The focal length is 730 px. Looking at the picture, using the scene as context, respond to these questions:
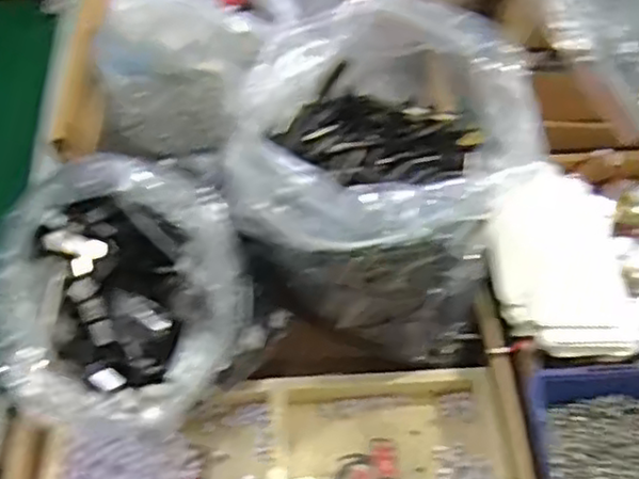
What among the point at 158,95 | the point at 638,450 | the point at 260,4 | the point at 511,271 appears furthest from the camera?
the point at 260,4

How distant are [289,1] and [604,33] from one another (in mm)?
328

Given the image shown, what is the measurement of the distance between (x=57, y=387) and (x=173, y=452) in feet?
0.316

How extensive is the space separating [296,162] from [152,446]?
0.788 feet

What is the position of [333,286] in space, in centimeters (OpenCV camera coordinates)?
(1.0, 3.4, 52.6)

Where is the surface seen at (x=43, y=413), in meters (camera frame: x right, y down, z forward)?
(-0.185, 0.117, 0.499)

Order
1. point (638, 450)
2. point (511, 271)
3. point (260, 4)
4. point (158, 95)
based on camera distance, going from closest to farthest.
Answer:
point (638, 450) < point (511, 271) < point (158, 95) < point (260, 4)

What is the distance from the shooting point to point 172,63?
78.1 centimetres

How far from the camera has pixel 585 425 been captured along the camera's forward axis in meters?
0.504

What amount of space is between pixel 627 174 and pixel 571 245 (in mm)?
131

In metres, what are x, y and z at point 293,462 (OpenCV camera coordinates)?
(-0.018, 0.161, 0.523)

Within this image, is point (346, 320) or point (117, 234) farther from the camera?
point (117, 234)

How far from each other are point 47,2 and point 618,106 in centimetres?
67.8

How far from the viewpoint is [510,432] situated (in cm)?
50.0

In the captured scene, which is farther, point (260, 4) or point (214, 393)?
point (260, 4)

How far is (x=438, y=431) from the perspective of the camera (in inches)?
21.74

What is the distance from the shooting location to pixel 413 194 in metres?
0.478

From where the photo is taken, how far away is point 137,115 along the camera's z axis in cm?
66.5

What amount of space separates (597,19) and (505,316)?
256 millimetres

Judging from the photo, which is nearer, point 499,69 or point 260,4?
point 499,69

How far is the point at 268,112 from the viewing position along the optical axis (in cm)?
51.4

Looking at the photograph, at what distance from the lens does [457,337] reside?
55.4cm

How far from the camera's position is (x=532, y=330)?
20.98 inches
